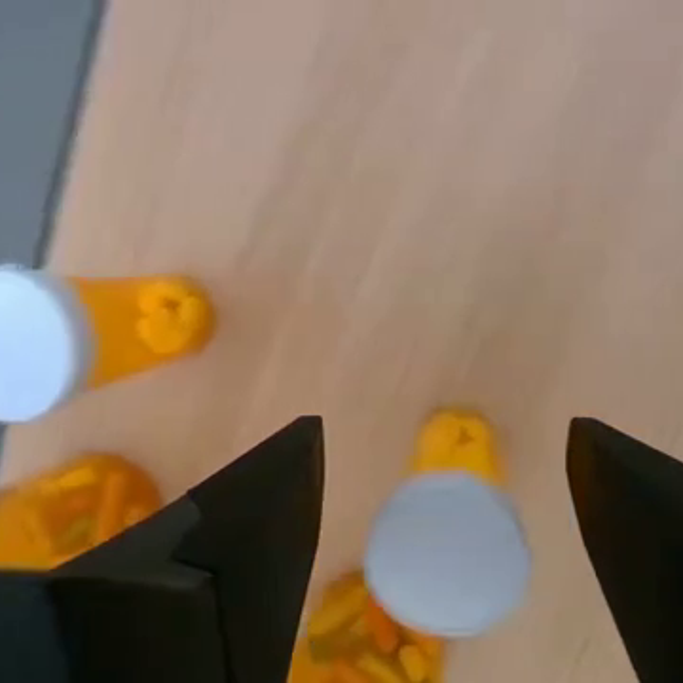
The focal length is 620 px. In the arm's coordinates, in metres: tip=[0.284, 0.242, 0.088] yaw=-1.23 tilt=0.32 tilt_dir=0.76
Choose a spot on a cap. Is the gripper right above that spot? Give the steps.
Cap: pixel (10, 334)
Spot straight below the gripper: (445, 455)
Gap right in the image ~ -0.069 m
Gap up in the image ~ 0.023 m
Image right, in the arm's axes = (cos(yaw), sin(yaw)) = (cos(-1.23), sin(-1.23)) = (0.334, -0.942)
Image up, in the arm's axes = (-sin(yaw), cos(yaw)) = (0.942, 0.334)
Move = gap right * image right + gap up * image up = -0.069 * (0.334, -0.942) + 0.023 * (0.942, 0.334) = (-0.001, 0.073) m
Target = tip + move = (0.284, 0.242) + (-0.001, 0.073) = (0.283, 0.315) m
Distance to move = sqrt((-0.001)**2 + 0.073**2) = 0.073 m
Lined up (within 0.02 m)? 0.073 >= 0.02, so no
